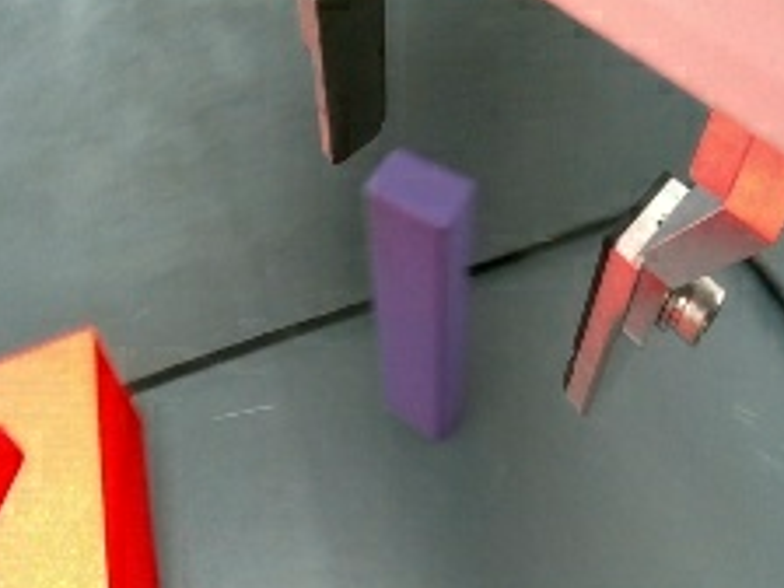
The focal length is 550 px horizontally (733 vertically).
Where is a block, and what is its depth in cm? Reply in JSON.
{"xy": [421, 211], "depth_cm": 18.4}
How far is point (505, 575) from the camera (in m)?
0.228
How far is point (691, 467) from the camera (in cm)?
25.1
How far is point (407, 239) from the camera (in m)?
0.191
